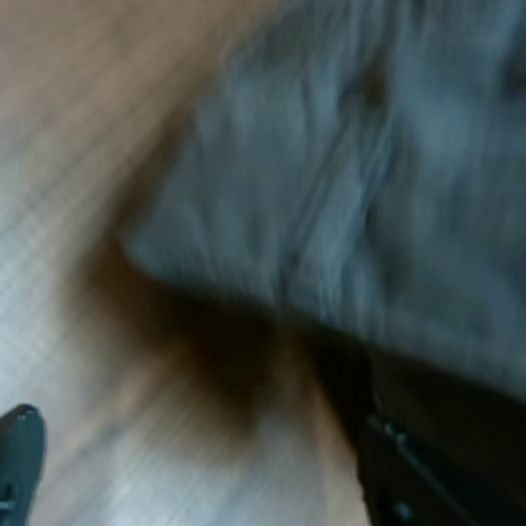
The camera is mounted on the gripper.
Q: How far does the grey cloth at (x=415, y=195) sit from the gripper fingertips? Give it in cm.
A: 8.3cm
